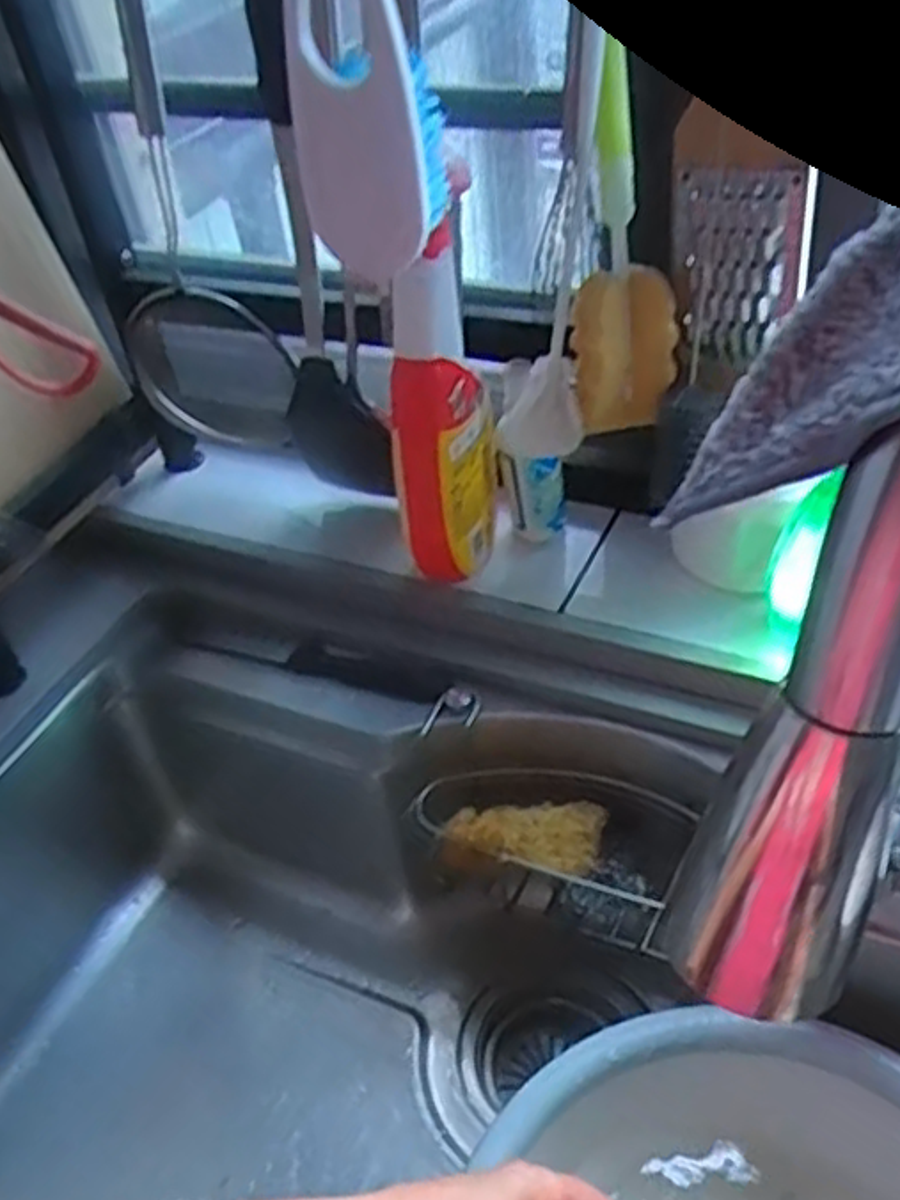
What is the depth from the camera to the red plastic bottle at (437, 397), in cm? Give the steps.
Edges: (439, 221), (469, 580)
Actual size parallel to the image plane ≈ 22.4 cm
Size in pixels = √((469 − 439)² + (580 − 221)²) = 360 px
Focal length ≈ 1020 px
Distance from the camera = focal length × actual size ÷ size in pixels = 1020 × 22.4 ÷ 360 = 63.5 cm
